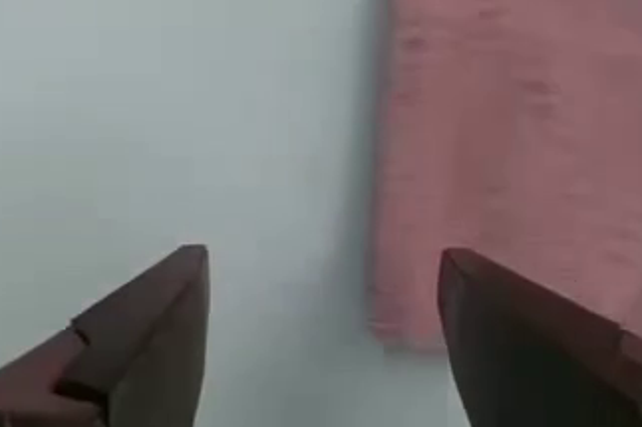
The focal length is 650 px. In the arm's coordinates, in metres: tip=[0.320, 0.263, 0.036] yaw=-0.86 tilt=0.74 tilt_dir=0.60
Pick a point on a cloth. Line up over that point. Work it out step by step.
Cloth: at (639, 122)
Where the gripper would land: (289, 309)
Error right in the image ≈ 0.091 m
Error up in the image ≈ 0.049 m
Image right, in the arm's axes = (cos(yaw), sin(yaw)) = (cos(-0.86), sin(-0.86)) = (0.652, -0.758)
Image up, in the arm's axes = (-sin(yaw), cos(yaw)) = (0.758, 0.652)
Move = error right × image right + error up × image up = 0.091 × (0.652, -0.758) + 0.049 × (0.758, 0.652) = (0.096, -0.037) m
Target = tip + move = (0.320, 0.263) + (0.096, -0.037) = (0.416, 0.226) m
Length of the move = √(0.096² + (-0.037)²) = 0.103 m
Lined up already (within 0.02 m)? 0.103 ≥ 0.02, so no
